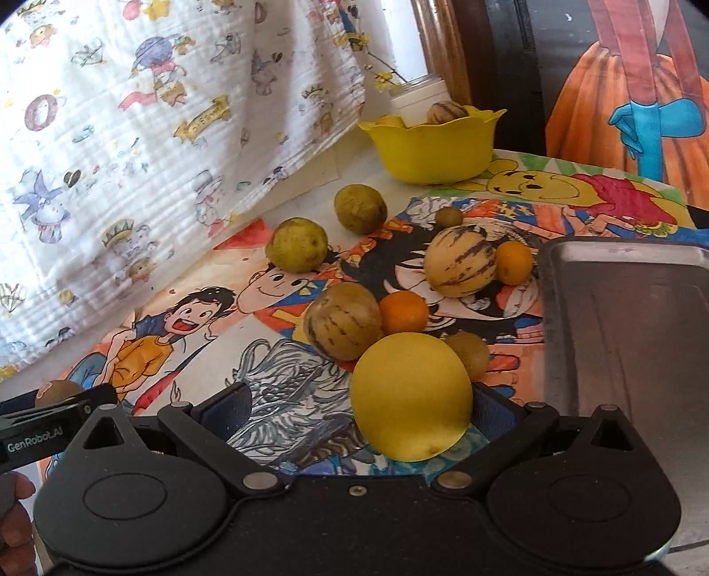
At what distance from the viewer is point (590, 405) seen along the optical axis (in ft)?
0.441

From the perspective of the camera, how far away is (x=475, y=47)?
461 millimetres

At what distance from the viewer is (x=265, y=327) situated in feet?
0.791

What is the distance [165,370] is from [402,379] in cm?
20.5

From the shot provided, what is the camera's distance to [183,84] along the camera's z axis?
0.772ft

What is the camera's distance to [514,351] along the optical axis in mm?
183

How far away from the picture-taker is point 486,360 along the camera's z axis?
0.164 metres

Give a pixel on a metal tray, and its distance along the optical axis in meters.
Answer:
[621, 337], 0.160 meters

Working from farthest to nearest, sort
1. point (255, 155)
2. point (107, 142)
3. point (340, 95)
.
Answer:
point (340, 95), point (255, 155), point (107, 142)

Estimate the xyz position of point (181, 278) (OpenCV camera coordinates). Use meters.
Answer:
(-0.200, -0.030, 0.338)

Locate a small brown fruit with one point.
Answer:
(470,355)

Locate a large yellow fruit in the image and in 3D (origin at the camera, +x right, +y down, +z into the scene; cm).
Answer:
(411, 395), at (1.8, 3.1, 10.8)

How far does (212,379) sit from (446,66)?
0.589m

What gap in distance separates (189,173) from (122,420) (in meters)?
0.284

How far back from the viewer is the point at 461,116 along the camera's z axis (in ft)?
1.121

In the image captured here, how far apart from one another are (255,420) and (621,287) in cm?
27.0

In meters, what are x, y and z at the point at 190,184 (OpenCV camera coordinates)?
(-0.165, -0.119, 0.283)

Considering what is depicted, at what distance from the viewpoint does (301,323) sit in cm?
24.4

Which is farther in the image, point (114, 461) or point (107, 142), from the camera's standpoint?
point (107, 142)

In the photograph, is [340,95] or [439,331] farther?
[340,95]

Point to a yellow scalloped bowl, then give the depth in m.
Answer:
(437, 144), 0.372 m

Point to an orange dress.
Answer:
[621,89]
